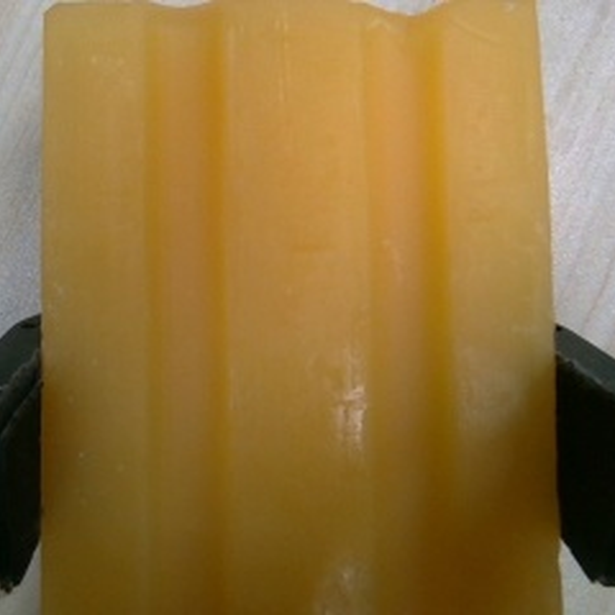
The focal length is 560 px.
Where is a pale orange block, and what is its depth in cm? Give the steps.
Position in the image: (298, 316)
Endpoints: (44, 307), (549, 307)
Size in the image = 549 - 44 = 505 px
Physical size: about 6.6 cm
Depth = focal length * physical size / size in the image = 560 * 6.6 / 505 = 7.3 cm
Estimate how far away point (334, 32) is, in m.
0.072
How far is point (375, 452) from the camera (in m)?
0.071
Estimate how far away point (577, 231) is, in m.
0.108
